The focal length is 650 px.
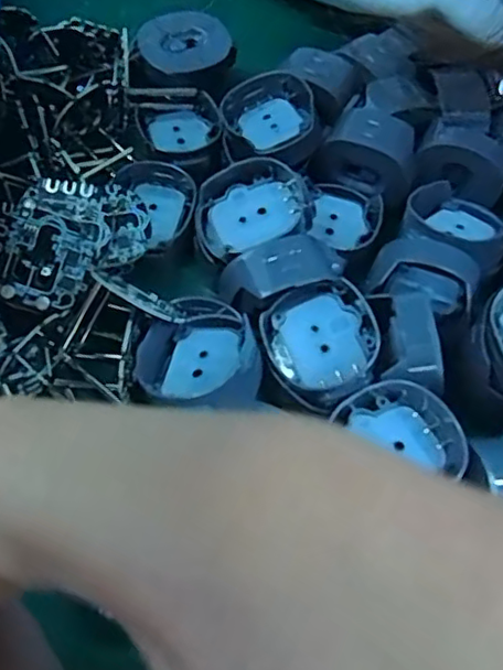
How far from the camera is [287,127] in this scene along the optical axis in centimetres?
17.9

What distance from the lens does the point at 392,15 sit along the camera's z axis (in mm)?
202

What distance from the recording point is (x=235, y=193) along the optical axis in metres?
0.170

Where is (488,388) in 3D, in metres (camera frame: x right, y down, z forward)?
(0.050, 0.011, 0.147)

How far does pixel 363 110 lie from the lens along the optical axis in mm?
183

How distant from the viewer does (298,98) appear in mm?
187

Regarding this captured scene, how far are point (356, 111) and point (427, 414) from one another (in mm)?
89

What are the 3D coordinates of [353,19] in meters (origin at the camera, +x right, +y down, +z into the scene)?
(0.031, -0.100, 0.204)

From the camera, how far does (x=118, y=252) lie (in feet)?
0.497

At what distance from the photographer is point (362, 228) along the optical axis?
18.4 cm

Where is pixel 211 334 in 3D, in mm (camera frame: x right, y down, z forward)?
(-10, -1, 151)

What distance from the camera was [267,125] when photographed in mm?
182

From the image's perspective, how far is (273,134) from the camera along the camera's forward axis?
180 millimetres
